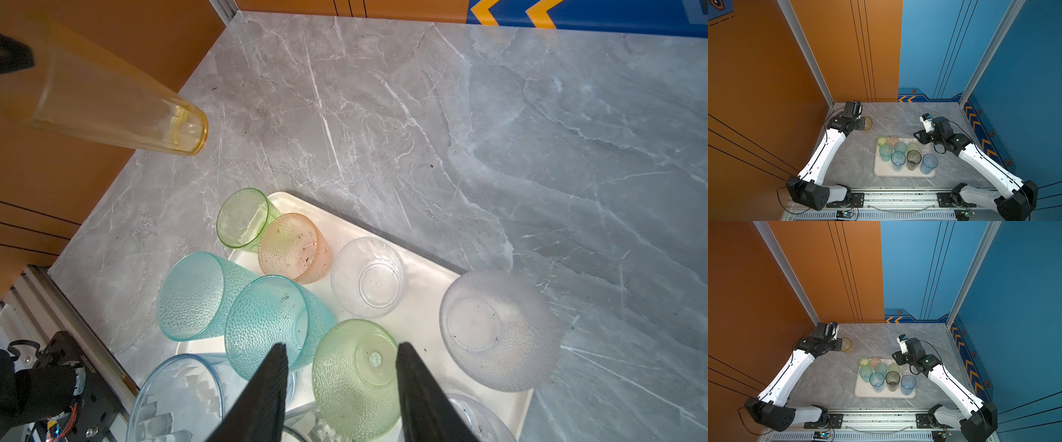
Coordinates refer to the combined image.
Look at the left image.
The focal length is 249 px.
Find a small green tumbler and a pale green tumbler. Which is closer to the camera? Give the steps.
Small green tumbler: at (243, 219), depth ≈ 30.9 cm
Pale green tumbler: at (356, 378), depth ≈ 19.3 cm
Compare the depths: 19.3 < 30.9
Closer: pale green tumbler
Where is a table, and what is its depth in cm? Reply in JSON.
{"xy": [497, 133], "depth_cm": 33.8}
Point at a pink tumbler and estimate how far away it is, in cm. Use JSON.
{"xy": [293, 249], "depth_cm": 27.0}
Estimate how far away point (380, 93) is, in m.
0.42
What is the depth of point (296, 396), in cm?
29.0
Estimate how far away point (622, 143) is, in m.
0.29
